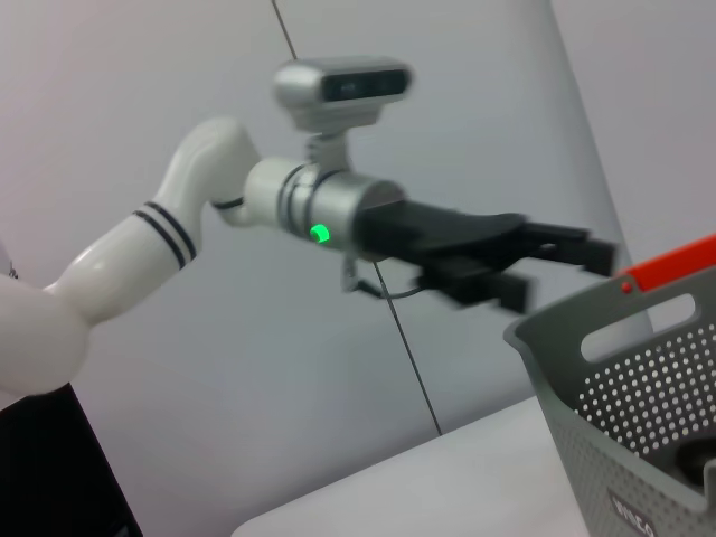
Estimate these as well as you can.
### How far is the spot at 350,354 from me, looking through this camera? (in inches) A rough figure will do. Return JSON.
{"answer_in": 34}

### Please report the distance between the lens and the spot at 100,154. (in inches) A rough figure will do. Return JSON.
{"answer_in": 31}

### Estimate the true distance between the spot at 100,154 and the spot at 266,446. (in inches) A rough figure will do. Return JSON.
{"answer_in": 16}

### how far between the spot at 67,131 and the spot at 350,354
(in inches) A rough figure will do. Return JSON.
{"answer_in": 17}

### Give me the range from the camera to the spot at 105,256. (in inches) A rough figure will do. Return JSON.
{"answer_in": 20}

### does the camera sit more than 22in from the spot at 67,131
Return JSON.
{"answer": true}

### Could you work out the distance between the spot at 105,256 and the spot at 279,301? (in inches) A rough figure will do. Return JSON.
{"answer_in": 14}

